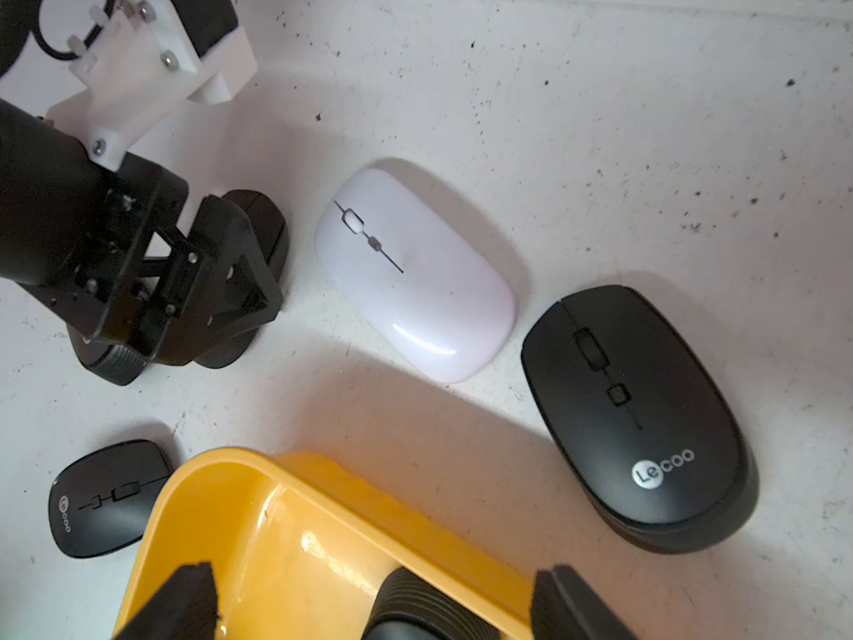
How far is the white mouse @ (402, 265) from me, looking through this camera?
A. 22.0 cm
B. 5.5 cm
C. 44.1 cm
D. 11.0 cm
A
How far is the black mouse @ (637, 414) from me, looking through this camera?
A. 34.0 cm
B. 68.0 cm
C. 17.0 cm
D. 8.5 cm
C
How much jaw opening does the white mouse @ (402, 265) require?
A. 5.7 cm
B. 2.9 cm
C. 1.5 cm
A
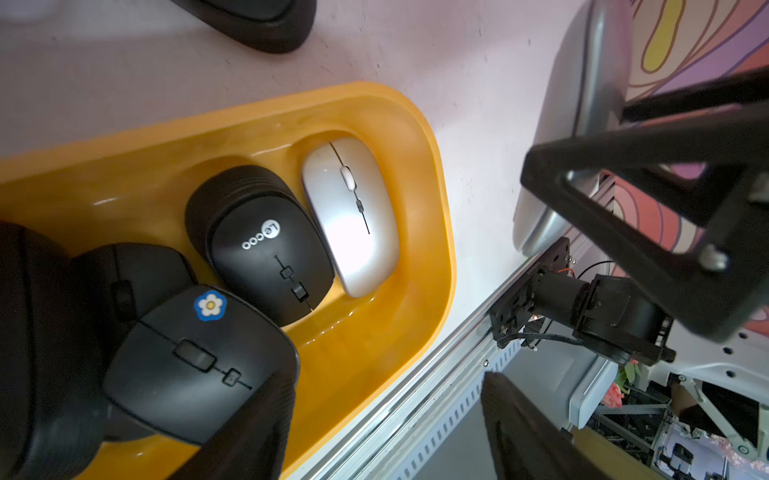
How far is the black mouse @ (198, 354) from me, looking through this camera?
A. 23.7 cm
B. 11.9 cm
C. 6.0 cm
D. 3.0 cm
B
How far is the silver mouse @ (345, 189) from me, looking through this camera?
A. 17.5 cm
B. 8.3 cm
C. 5.7 cm
D. 12.0 cm
A
How much jaw opening does the silver mouse @ (345, 189) require?
A. 3.7 cm
B. 5.3 cm
C. 7.7 cm
D. 11.1 cm
B
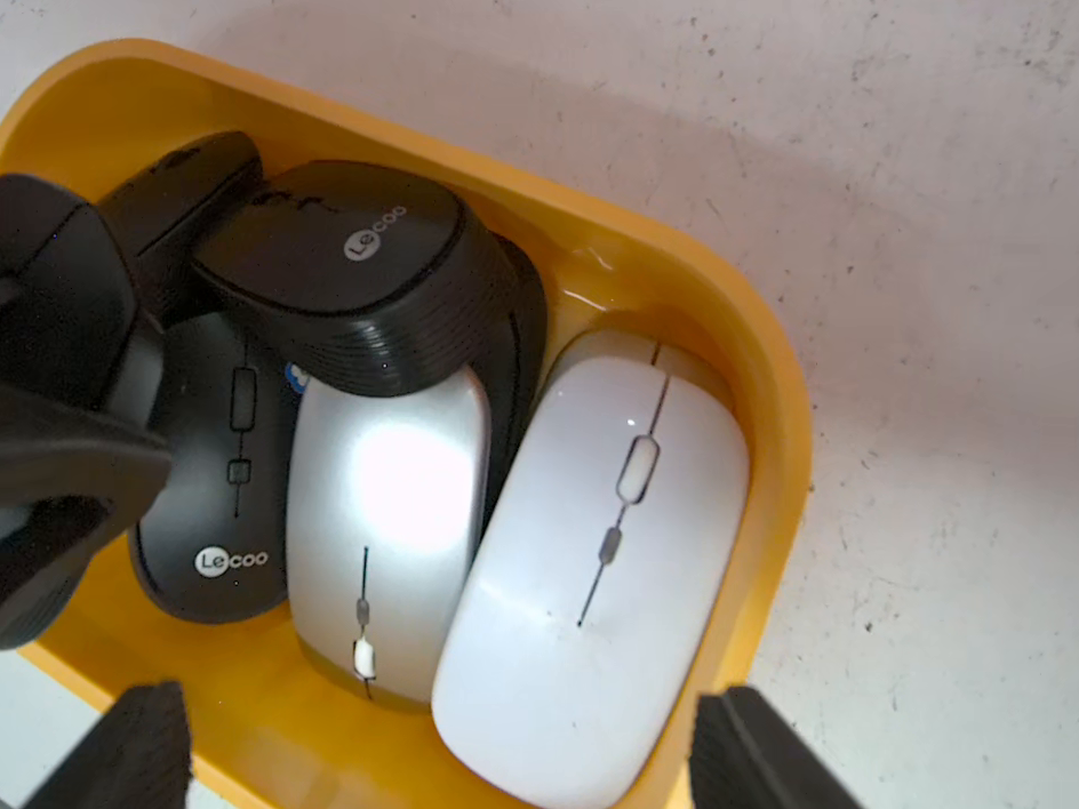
How far is the white mouse @ (609, 537) from me, looking through this camera?
A. 41.2 cm
B. 19.1 cm
B
How far is the black mouse @ (229, 403) from me, looking through this camera?
A. 13.8 cm
B. 22.8 cm
B
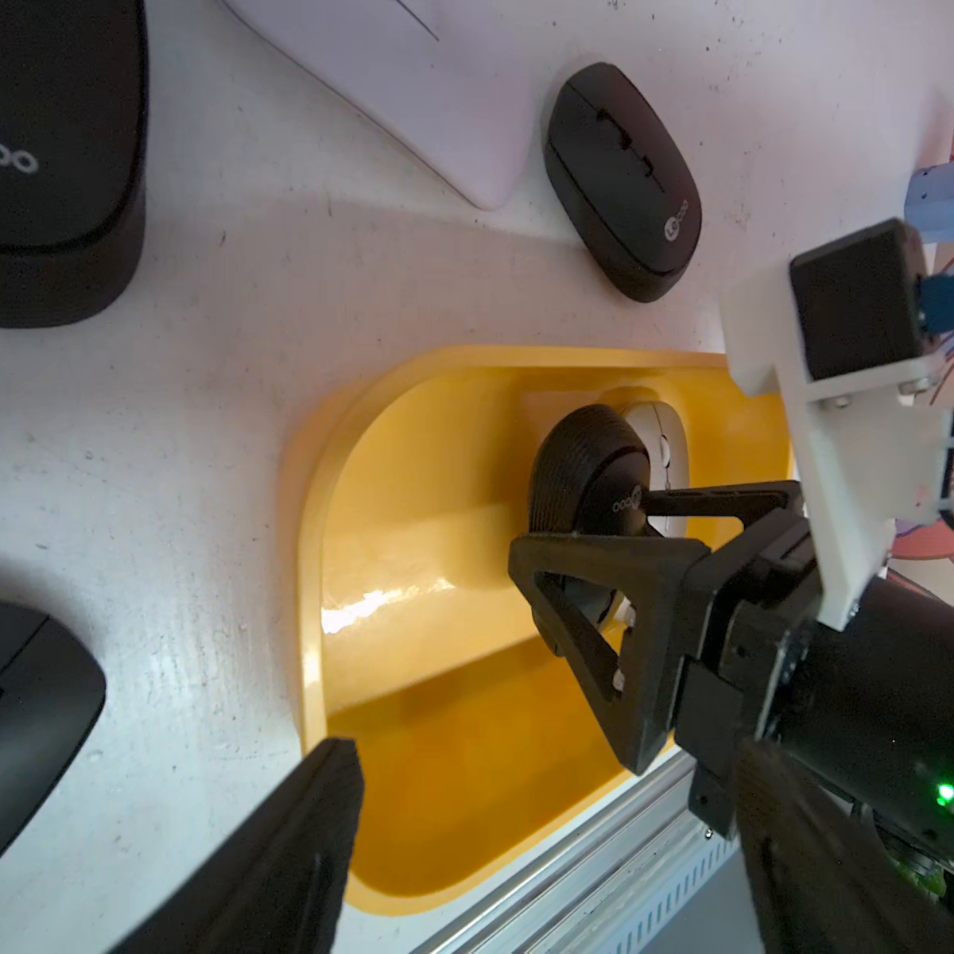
How far is the black mouse @ (617, 170) from me, looking through this camera?
A. 22.1 cm
B. 40.7 cm
A
